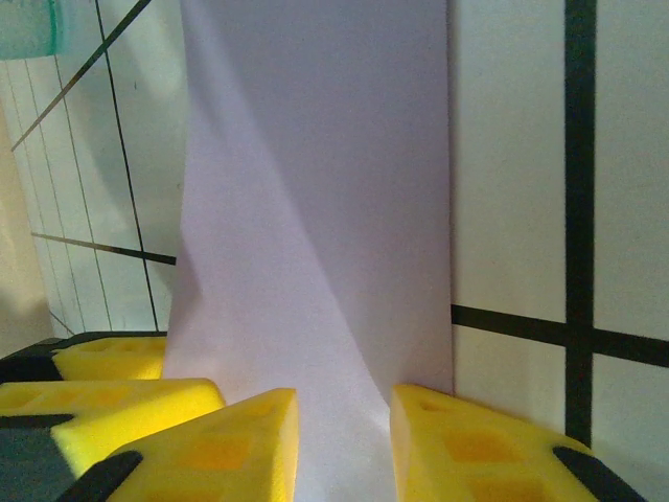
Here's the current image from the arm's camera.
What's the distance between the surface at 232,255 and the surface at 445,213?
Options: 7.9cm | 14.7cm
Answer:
7.9cm
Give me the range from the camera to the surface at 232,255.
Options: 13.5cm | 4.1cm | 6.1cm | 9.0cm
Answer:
13.5cm
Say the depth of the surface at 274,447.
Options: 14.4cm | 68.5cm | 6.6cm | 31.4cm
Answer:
6.6cm
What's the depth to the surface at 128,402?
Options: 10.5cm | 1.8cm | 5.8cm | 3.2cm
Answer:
10.5cm
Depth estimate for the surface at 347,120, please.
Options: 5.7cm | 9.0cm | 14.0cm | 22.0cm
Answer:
9.0cm
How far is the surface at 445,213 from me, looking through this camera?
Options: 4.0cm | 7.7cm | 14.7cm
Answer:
7.7cm
